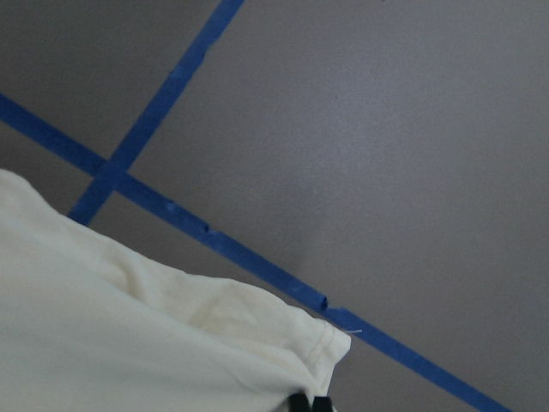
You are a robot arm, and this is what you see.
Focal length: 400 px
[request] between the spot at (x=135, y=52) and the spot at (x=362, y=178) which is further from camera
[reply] The spot at (x=362, y=178) is more distant.
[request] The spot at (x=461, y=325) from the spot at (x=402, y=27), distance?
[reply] ~19.1 centimeters
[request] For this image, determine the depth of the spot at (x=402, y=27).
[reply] Roughly 25.7 centimeters from the viewpoint.
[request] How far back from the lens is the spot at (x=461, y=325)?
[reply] It's roughly 24.1 centimeters from the lens.
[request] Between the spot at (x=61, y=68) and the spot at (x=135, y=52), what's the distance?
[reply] It comes to 3.5 centimeters.
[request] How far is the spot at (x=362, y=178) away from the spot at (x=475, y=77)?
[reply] It's about 12.0 centimeters.
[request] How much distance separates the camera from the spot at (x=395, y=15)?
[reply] Depth: 25.6 centimeters.
